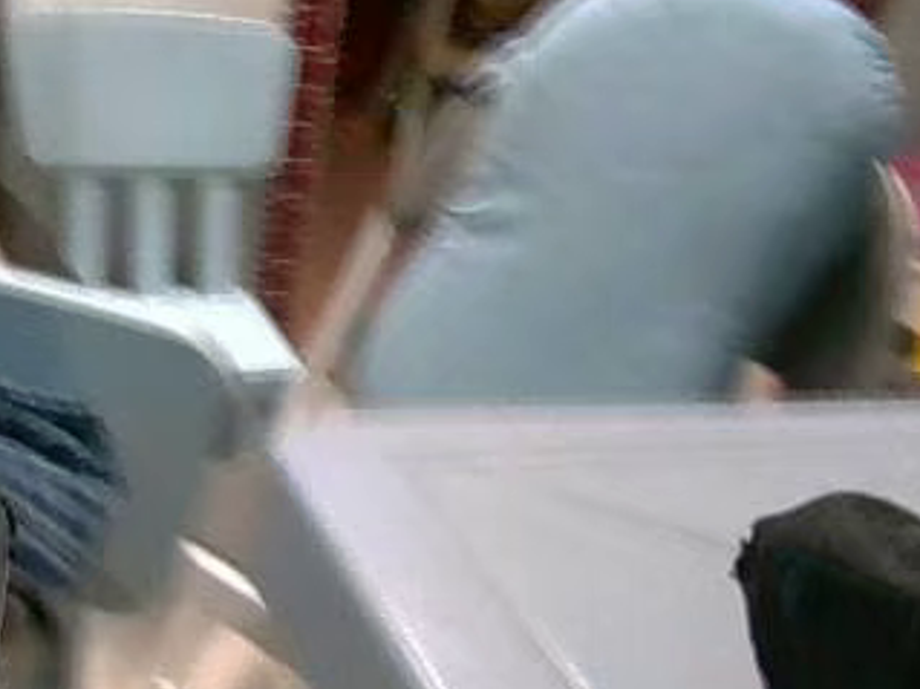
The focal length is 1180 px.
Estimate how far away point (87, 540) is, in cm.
47.2
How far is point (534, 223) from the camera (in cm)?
89.7
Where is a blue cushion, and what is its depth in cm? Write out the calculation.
Position in the image: (696, 113)
Edge pixels: (481, 144), (808, 296)
Apparent size = sqrt((808 - 481)^2 + (296 - 144)^2) = 361 px
True size: about 27.4 cm
Distance from the camera = focal length * true size / apparent size = 1180 * 27.4 / 361 = 89.6 cm
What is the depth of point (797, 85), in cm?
82.0
